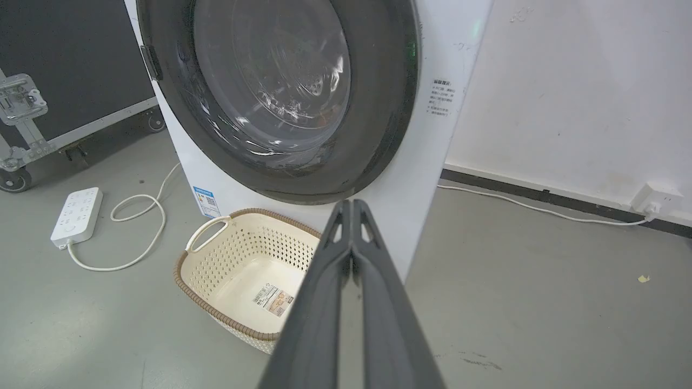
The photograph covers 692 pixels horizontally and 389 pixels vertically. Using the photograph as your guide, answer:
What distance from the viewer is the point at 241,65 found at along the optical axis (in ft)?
1.576

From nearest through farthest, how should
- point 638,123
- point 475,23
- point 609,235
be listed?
point 475,23
point 638,123
point 609,235

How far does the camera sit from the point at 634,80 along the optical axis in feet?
2.122

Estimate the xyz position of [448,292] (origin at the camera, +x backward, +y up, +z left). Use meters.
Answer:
(-0.649, -0.246, -0.256)

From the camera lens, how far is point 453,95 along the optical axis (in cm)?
34.6

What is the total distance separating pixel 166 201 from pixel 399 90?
2.883ft

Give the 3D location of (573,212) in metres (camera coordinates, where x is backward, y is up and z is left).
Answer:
(-0.872, -0.065, -0.772)

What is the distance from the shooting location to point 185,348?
1.733 feet

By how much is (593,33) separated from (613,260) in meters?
0.622

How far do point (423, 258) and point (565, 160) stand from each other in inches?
22.23

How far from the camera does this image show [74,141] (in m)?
0.919

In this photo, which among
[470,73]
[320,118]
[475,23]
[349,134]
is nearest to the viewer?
[475,23]

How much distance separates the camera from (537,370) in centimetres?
51.4

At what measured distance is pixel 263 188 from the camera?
546 millimetres

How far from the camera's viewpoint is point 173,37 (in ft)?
1.453

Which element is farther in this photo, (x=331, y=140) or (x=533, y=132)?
(x=533, y=132)

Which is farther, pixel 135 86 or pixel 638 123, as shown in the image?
pixel 135 86

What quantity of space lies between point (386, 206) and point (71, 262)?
854 mm

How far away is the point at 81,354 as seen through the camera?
0.507 m

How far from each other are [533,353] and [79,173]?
1.570 meters

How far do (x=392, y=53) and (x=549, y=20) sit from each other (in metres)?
0.634

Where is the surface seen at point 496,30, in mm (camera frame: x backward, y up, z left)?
(-704, 443, -413)

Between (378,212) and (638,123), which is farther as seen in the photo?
(638,123)
